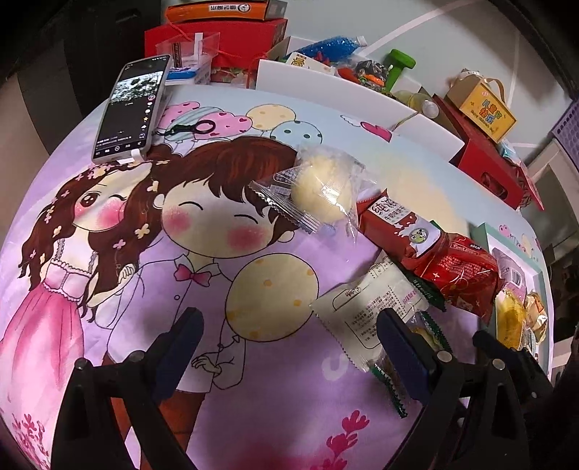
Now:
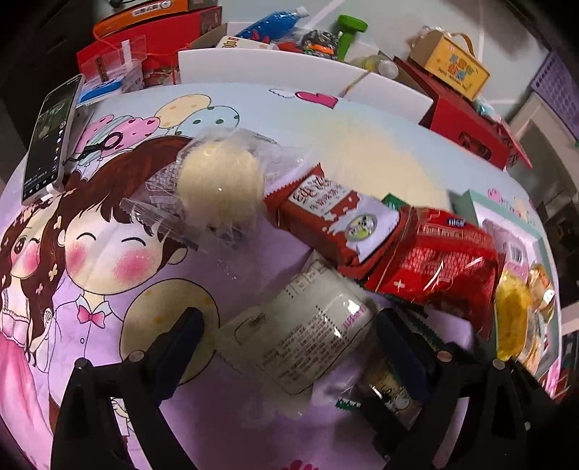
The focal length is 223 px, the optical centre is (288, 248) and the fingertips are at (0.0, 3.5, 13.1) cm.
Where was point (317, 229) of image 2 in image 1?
[389, 232]
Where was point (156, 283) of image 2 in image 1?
[267, 255]
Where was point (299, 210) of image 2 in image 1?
[376, 218]
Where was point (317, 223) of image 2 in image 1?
[390, 229]
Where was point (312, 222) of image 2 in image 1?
[386, 227]
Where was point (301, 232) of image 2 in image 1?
[374, 234]
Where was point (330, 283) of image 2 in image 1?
[396, 272]
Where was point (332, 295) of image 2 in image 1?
[397, 279]
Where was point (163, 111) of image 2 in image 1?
[253, 113]
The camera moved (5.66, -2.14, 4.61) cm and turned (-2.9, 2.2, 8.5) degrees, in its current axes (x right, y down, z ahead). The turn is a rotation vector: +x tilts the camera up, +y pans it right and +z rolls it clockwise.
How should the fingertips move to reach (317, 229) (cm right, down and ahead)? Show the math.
Same point in image 1: (389, 232)
Lens distortion: too large to triangulate
Depth ≈ 11.8 cm
Right of the camera = (x - centre x) * depth / focal length = (317 - 288) * 11.8 / 223 = 1.5 cm
Down from the camera = (y - centre y) * depth / focal length = (229 - 248) * 11.8 / 223 = -1.0 cm
Offset = (right, down, depth) - fingertips = (1.5, -1.0, 11.8) - (0.0, 3.5, 13.1) = (1.5, -4.5, -1.3) cm
If I closed now, would that point be between the fingertips? no
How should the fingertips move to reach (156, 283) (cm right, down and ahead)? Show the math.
Same point in image 1: (267, 255)
Lens distortion: too large to triangulate
Depth ≈ 11.2 cm
Right of the camera ≈ -7.7 cm
Down from the camera ≈ 2.0 cm
Offset = (right, down, depth) - fingertips = (-7.7, 2.0, 11.2) - (0.0, 3.5, 13.1) = (-7.7, -1.5, -1.9) cm
If I closed now, would that point be between the fingertips? no
